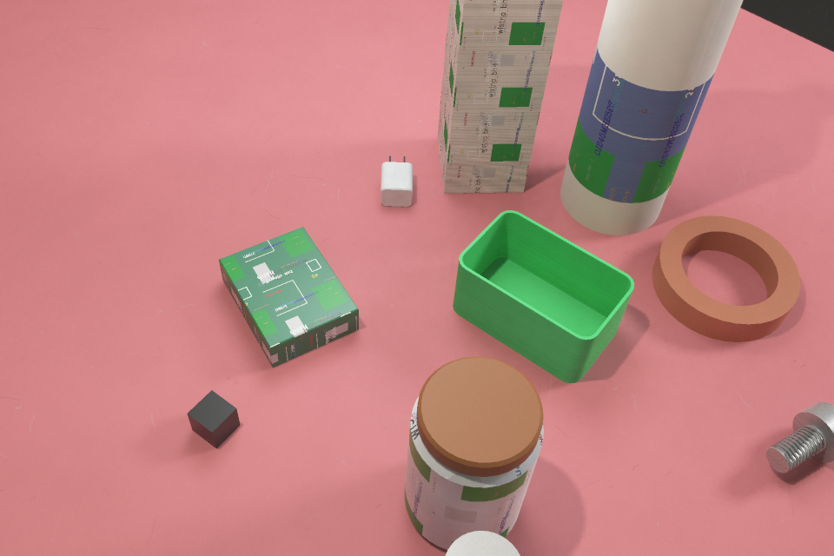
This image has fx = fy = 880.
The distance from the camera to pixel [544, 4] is 616 millimeters.
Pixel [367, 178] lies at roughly 767 millimeters from the camera.
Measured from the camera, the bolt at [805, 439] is 595 millimeters away.
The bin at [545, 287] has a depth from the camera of 698 millimeters.
